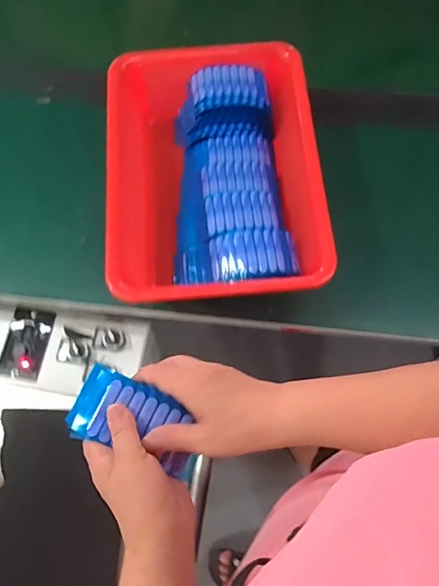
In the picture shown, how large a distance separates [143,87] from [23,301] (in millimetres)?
347

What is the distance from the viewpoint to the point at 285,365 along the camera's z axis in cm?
121.8

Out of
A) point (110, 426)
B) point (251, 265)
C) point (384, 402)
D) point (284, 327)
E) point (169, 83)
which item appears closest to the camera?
point (384, 402)

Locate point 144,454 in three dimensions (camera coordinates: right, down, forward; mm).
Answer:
(-61, 130, 373)

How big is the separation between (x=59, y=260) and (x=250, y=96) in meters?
0.343

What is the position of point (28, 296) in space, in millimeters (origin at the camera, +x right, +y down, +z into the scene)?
(-265, 5, 643)

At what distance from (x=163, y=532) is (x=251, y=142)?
0.507 metres

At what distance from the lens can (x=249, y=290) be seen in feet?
1.731

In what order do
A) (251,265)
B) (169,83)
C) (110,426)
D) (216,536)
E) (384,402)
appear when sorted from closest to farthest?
1. (384,402)
2. (110,426)
3. (251,265)
4. (169,83)
5. (216,536)

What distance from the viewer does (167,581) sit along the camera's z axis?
0.331 m

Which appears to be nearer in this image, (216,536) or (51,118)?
(51,118)

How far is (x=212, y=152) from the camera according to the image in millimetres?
647

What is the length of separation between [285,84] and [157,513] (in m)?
0.550

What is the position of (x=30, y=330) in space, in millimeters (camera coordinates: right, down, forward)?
(-271, 54, 664)

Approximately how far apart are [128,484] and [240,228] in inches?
12.79

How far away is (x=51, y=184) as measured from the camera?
678mm

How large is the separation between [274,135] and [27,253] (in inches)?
15.40

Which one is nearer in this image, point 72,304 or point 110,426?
point 110,426

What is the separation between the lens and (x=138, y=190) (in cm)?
61.6

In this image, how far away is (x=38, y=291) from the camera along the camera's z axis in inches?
25.18

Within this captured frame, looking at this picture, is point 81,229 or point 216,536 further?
point 216,536

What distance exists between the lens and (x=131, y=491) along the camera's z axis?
1.156ft

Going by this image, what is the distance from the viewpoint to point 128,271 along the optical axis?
0.537 m
